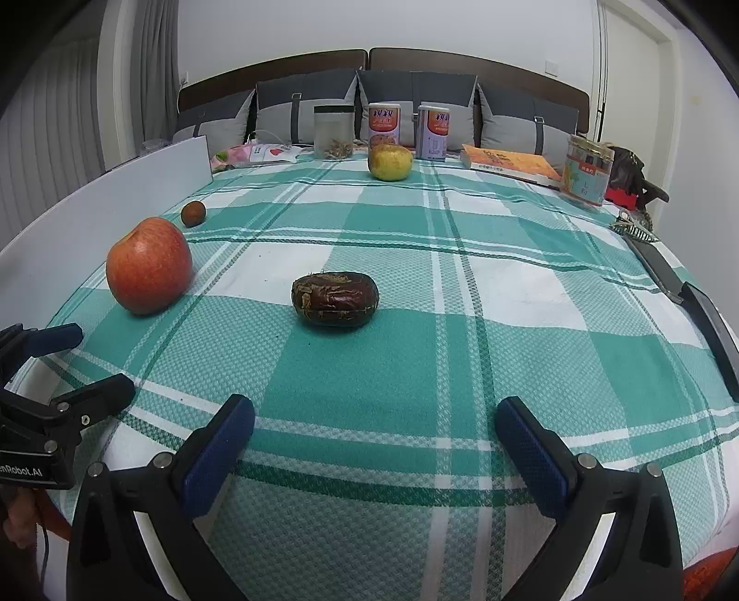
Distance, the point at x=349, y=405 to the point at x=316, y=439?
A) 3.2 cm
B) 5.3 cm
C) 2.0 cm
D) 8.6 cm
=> C
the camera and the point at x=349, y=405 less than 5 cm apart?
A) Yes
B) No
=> B
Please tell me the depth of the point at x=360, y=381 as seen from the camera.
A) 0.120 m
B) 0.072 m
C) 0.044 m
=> A
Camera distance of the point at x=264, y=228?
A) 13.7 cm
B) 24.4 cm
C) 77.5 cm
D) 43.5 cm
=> B
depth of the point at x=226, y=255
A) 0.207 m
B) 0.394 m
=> A
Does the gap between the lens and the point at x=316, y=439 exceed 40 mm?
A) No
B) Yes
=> B
